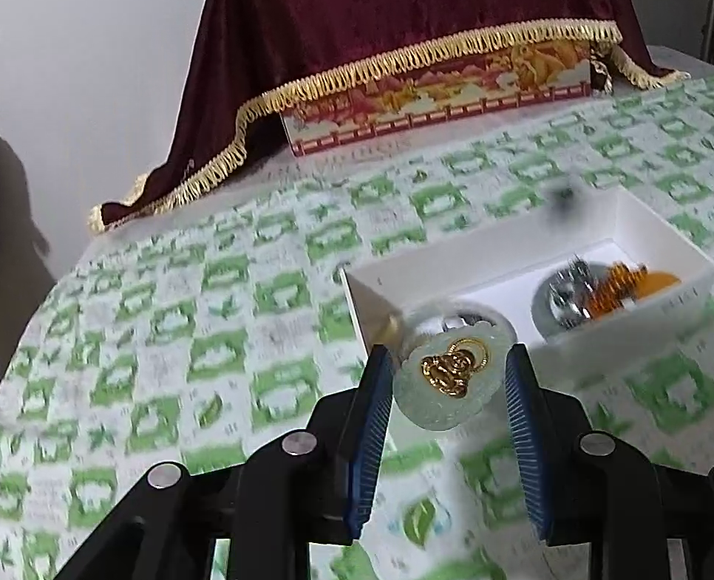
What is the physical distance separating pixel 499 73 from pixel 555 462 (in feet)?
1.716

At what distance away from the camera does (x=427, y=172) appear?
1.330ft

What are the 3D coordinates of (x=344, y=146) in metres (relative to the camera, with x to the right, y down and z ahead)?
(-0.019, -0.174, 0.540)

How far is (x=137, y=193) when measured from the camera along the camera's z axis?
0.599m

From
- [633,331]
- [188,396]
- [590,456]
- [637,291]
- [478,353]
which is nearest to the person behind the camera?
[590,456]

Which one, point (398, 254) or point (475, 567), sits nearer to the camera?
point (475, 567)

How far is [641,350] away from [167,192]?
1.740 feet

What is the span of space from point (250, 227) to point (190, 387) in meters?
0.183

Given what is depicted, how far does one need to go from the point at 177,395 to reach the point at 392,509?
159 millimetres

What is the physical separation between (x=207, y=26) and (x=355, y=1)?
0.560 ft

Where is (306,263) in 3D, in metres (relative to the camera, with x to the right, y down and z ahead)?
(-0.039, -0.020, 0.349)

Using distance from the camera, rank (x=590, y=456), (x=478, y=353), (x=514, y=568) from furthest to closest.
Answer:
(x=514, y=568) > (x=478, y=353) > (x=590, y=456)

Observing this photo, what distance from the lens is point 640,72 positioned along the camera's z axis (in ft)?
1.542

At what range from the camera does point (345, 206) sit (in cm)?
39.5

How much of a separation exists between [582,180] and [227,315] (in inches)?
11.98

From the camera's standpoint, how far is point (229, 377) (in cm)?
27.4

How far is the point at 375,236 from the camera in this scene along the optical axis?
35.2 centimetres

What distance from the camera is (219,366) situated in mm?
285

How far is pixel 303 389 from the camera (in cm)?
25.3

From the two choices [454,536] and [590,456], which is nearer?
[590,456]

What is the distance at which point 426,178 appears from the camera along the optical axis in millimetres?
398

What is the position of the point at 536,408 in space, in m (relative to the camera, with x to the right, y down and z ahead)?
(0.037, 0.026, 0.089)

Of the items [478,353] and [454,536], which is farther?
[454,536]
